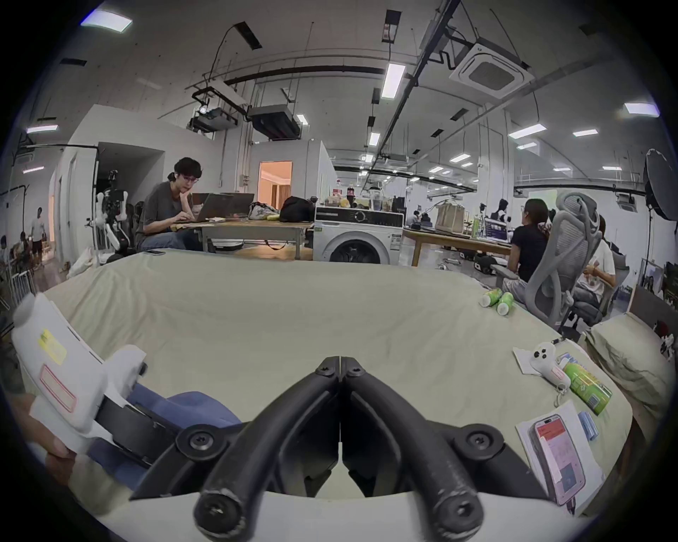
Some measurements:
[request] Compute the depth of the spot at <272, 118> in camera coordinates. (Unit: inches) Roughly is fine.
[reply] Approximately 159 in
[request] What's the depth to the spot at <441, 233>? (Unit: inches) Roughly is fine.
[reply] Approximately 50 in
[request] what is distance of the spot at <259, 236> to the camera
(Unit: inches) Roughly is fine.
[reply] Approximately 48 in
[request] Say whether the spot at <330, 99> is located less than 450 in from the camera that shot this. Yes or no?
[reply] Yes
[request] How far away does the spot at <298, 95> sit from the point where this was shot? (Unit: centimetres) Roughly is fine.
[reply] Approximately 498 cm
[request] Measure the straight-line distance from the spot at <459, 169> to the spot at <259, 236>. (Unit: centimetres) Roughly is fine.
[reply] Approximately 844 cm
